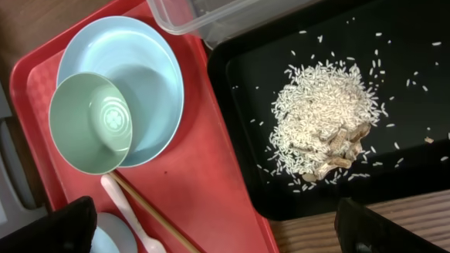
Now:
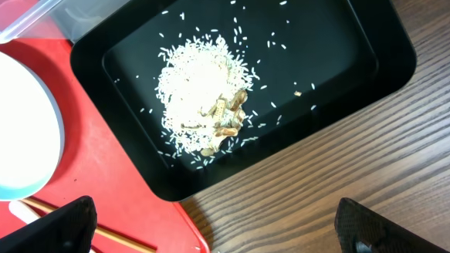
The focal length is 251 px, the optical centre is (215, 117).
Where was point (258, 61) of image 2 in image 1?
[392, 98]
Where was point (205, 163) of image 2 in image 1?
[304, 188]
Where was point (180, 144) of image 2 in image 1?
[282, 163]
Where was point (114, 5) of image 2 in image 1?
[263, 17]
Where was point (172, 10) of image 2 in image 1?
[311, 31]
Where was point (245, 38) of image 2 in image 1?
[382, 72]
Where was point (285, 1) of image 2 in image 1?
[440, 43]
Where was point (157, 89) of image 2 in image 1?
[274, 104]
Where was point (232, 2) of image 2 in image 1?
[378, 34]
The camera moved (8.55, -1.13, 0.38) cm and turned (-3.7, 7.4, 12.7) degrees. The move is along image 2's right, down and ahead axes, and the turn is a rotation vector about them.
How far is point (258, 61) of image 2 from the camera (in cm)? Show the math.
In image 1: (392, 98)
Lens distortion: small
Without the rotation = (392, 98) rotated by (3.7, -7.4, -12.7) degrees = (340, 51)
Shift in x = 340 - 258 = 82 px
Pixels from centre = 340 - 215 = 125 px
Depth = (focal length × move right - pixels from centre × move ahead) / shift = (251 × 8.55 - 125 × 0.38) / 82 = (2146.05 - 47.5) / 82 = 2098.55 / 82 = 25.6 cm
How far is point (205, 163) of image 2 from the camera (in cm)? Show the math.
In image 1: (304, 188)
Lens distortion: small
Without the rotation = (304, 188) rotated by (3.7, -7.4, -12.7) degrees = (279, 152)
Shift in x = 279 - 205 = 74 px
Pixels from centre = 279 - 215 = 64 px
Depth = (focal length × move right - pixels from centre × move ahead) / shift = (251 × 8.55 - 64 × 0.38) / 74 = (2146.05 - 24.32) / 74 = 2121.73 / 74 = 28.7 cm
